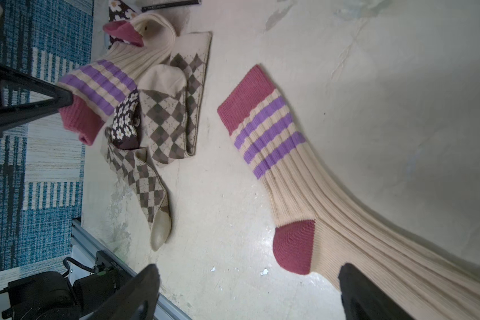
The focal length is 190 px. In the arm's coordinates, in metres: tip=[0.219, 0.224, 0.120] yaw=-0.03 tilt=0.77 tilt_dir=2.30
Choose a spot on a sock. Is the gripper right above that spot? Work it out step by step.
Sock: pixel (329, 233)
Going straight down, the gripper lands at: (309, 235)
Error right in the picture ≈ 0.015 m
Error up in the picture ≈ 0.001 m
Picture right, in the arm's axes = (cos(yaw), sin(yaw)) = (cos(-0.03), sin(-0.03)) = (1.000, -0.030)
Picture up, in the arm's axes = (-sin(yaw), cos(yaw)) = (0.030, 1.000)
Move = error right × picture right + error up × picture up = 0.015 × (1.000, -0.030) + 0.001 × (0.030, 1.000) = (0.015, 0.001) m
Goal = tip + move = (0.219, 0.224) + (0.015, 0.001) = (0.234, 0.225) m
Length of the move = √(0.015² + 0.001²) = 0.015 m
Lined up (within 0.02 m)? 0.015 < 0.02, so yes
